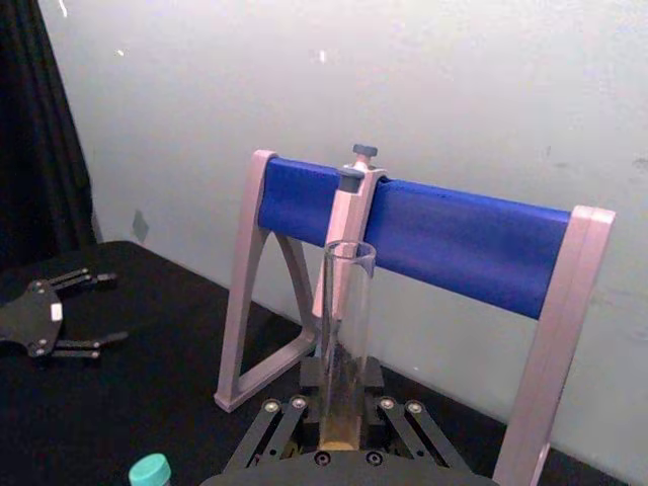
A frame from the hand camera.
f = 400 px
Prompt: Can you tell how far the point at column 528, row 124 is from the camera?
Options: 327 mm | 68 mm | 150 mm | 717 mm
Response: 327 mm

Prompt: Looking at this photo, what's the depth of the point at column 91, row 215?
Options: 4502 mm | 2681 mm | 1596 mm | 951 mm
Response: 951 mm

Prompt: Determine whether the point at column 609, row 351 is positioned at a distance of less than 600 mm from the camera.
Options: Yes | No
Response: Yes

Prompt: camera to the point at column 481, row 107 distance pls
Options: 2152 mm | 1171 mm | 346 mm | 637 mm
Response: 346 mm

Prompt: I need to know which of the point at column 361, row 286 and the point at column 462, row 393 is farther from the camera.
Options: the point at column 462, row 393 | the point at column 361, row 286
Response: the point at column 462, row 393

Prompt: Depth estimate for the point at column 354, row 342, please.
Options: 129 mm | 72 mm
Response: 129 mm

